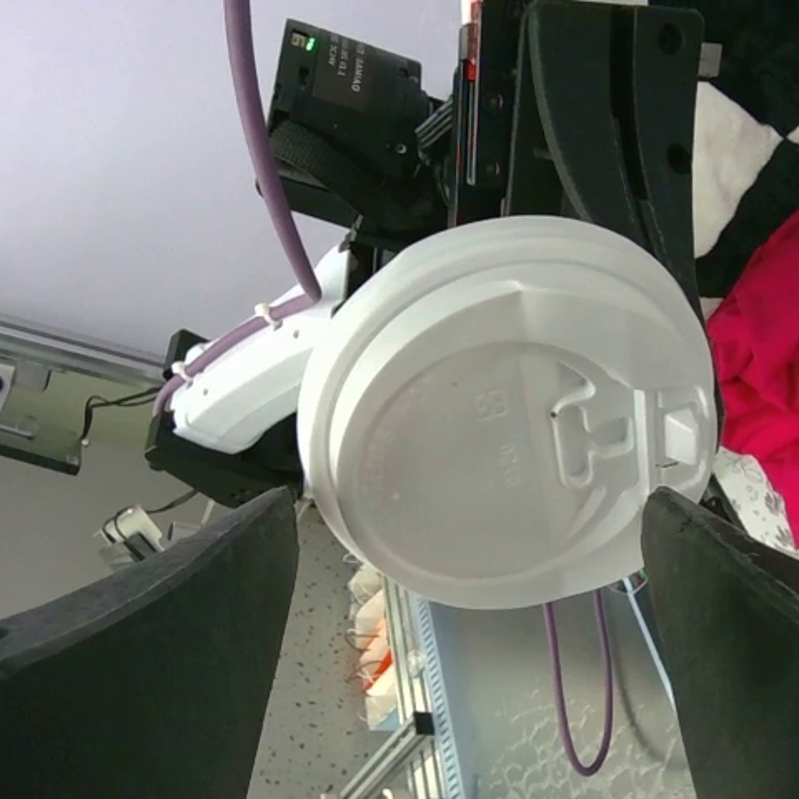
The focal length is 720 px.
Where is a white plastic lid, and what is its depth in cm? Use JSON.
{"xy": [508, 400], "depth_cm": 13.1}
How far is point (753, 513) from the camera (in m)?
0.583
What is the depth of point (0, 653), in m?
0.064
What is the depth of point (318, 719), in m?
2.240
